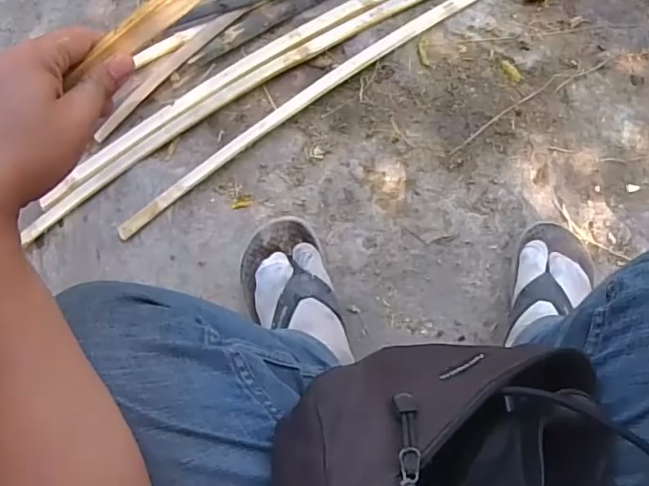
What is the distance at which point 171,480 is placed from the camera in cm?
31.6

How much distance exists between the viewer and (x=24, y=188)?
0.25 m

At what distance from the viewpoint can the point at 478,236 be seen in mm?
706

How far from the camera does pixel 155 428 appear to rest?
31.6cm

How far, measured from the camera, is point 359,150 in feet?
2.40

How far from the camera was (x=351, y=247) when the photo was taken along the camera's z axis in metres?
0.71

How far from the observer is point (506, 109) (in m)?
0.72

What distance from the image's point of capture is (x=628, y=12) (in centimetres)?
73.3

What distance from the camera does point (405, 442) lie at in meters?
0.28
